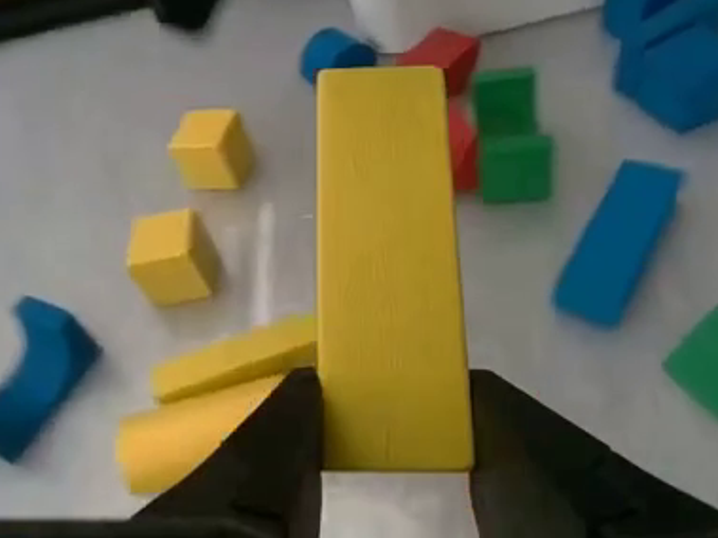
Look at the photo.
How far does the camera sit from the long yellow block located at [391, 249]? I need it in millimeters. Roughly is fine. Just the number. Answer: 105
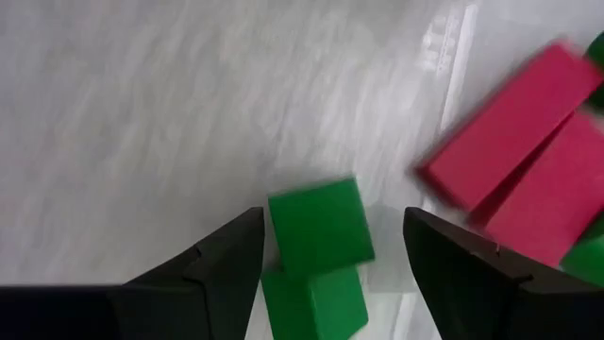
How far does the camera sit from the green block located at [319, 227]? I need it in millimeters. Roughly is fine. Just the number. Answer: 101
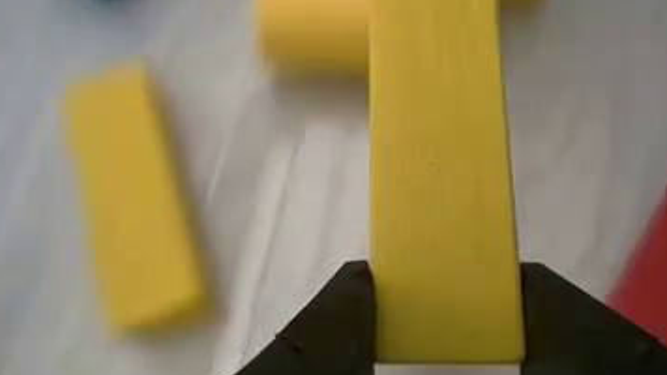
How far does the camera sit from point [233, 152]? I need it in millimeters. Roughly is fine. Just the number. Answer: 184
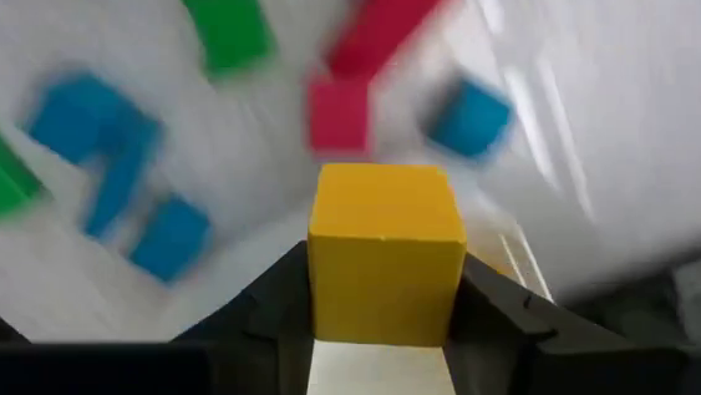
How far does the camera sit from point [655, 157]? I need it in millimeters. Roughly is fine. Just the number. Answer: 235
